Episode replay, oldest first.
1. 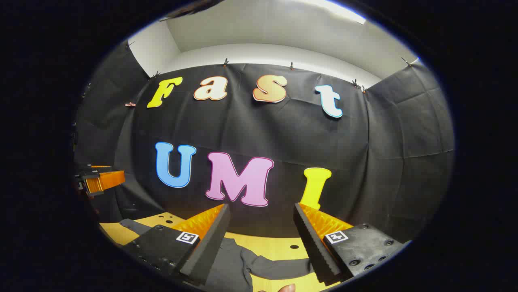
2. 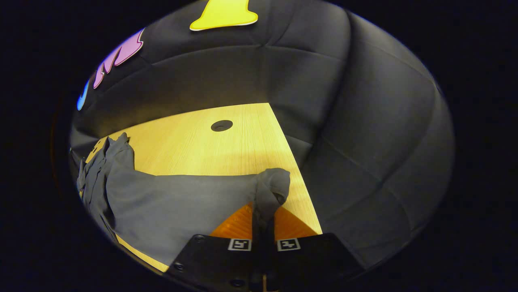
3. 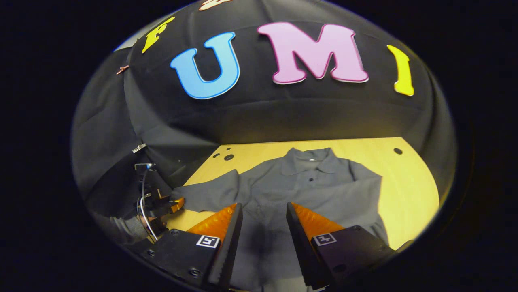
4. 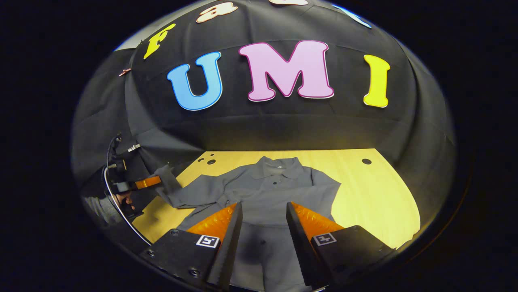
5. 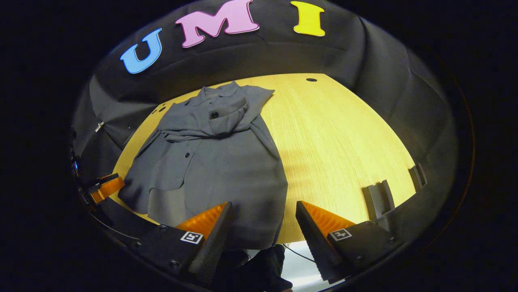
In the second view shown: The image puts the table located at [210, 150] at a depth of 233 millimetres.
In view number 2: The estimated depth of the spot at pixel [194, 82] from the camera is 296 millimetres.
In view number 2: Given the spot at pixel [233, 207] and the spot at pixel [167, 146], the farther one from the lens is the spot at pixel [167, 146].
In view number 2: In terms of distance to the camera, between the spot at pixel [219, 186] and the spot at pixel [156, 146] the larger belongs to the spot at pixel [156, 146].
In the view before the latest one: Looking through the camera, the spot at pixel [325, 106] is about 478 millimetres away.
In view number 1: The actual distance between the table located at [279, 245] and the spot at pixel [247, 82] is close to 1217 millimetres.
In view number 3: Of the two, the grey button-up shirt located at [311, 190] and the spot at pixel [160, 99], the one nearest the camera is the grey button-up shirt located at [311, 190].
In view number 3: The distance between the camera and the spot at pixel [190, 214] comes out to 359 millimetres.
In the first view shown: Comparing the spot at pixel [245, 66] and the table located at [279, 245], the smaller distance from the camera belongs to the table located at [279, 245].
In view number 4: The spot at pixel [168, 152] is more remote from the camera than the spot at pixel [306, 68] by 357 millimetres.
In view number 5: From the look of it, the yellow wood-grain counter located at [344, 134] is 259 millimetres from the camera.
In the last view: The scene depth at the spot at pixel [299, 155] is 242 millimetres.
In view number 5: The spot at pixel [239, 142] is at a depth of 284 millimetres.
